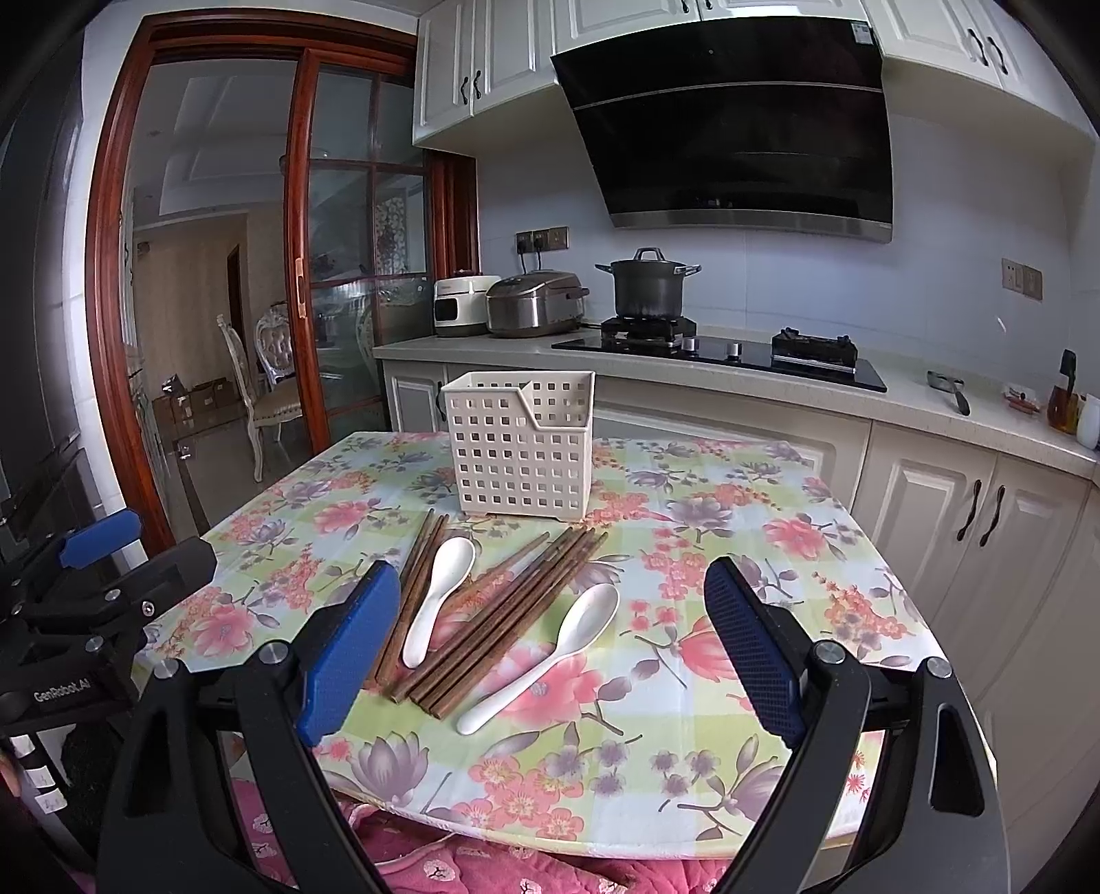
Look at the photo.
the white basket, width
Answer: ~14.7 centimeters
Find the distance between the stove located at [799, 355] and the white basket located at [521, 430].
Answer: ~77.3 centimeters
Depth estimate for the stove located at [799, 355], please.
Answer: ~85.2 centimeters
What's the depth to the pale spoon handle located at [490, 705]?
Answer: ~23.7 centimeters
